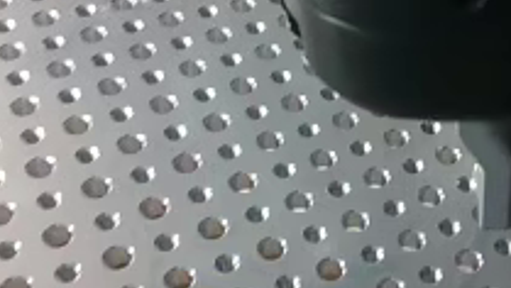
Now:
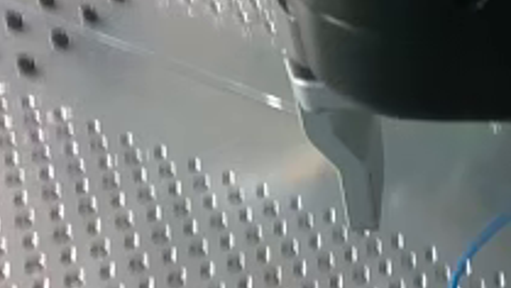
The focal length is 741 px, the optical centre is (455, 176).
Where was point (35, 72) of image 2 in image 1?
out of view
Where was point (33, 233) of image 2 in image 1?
out of view
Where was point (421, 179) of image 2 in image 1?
out of view
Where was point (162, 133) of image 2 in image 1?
out of view
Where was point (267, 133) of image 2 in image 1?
out of view
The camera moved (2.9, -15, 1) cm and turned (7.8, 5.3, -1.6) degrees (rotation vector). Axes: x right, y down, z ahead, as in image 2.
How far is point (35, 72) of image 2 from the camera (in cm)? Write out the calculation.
In image 1: out of view, so can't triangulate
Depth ≈ 43.2 cm
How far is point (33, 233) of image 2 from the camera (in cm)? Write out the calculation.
In image 1: out of view, so can't triangulate
Depth ≈ 35.9 cm
